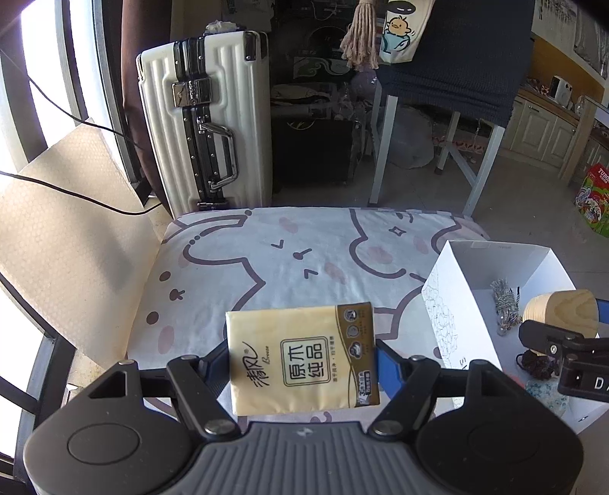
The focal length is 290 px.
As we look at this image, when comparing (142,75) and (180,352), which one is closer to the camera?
(180,352)

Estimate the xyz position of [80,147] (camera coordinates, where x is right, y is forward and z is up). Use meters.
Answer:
(-0.351, 0.328, 0.171)

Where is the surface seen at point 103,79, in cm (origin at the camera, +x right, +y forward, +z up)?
(-41.7, 41.1, 37.1)

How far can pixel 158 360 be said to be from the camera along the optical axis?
0.35m

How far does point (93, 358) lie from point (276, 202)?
2.276 feet

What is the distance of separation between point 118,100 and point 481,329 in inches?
29.67

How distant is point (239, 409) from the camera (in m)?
0.11

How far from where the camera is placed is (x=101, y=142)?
0.38 m

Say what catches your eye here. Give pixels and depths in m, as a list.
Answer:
- white box (453, 301): 0.335 m
- cartoon-print sheet (289, 259): 0.486 m
- tan cardboard sheet (65, 228): 0.290 m
- yellow tissue pack (300, 358): 0.121 m

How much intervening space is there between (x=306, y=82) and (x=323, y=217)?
891 mm

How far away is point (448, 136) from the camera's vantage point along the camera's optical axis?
1.00m

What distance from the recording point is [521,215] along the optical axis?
0.96 metres

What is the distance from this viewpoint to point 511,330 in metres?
0.38

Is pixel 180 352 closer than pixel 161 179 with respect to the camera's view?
Yes

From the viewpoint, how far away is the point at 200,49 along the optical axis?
0.38 meters

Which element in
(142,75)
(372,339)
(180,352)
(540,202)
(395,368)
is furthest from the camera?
(540,202)

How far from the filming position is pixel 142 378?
79 mm

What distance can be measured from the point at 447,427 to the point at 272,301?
382mm
